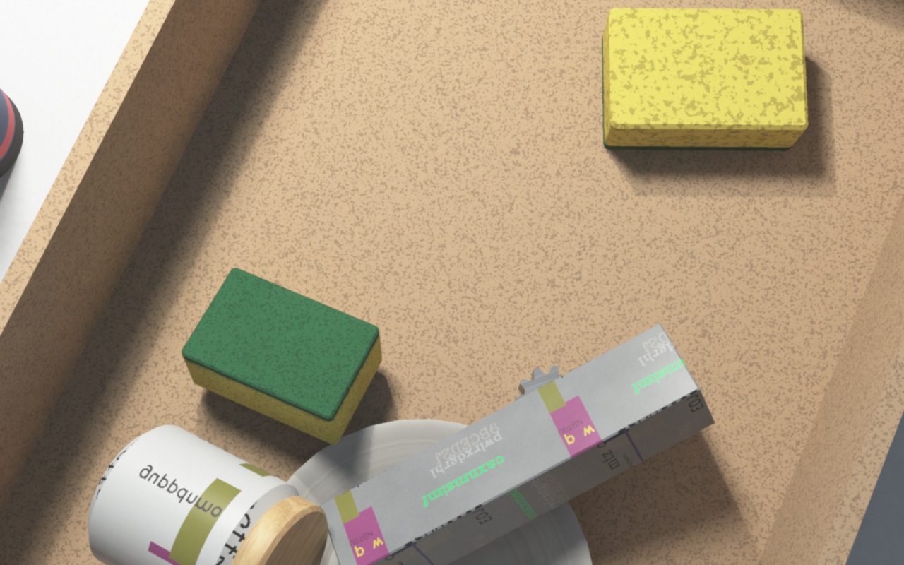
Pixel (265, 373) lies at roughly 667 millimetres from the camera.
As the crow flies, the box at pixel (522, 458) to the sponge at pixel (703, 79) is 229 millimetres.
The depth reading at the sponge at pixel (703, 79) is 710 millimetres.
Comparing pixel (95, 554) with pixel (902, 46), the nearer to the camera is pixel (95, 554).
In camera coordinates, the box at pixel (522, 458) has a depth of 642 millimetres.
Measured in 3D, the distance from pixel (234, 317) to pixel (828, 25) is 375 millimetres.
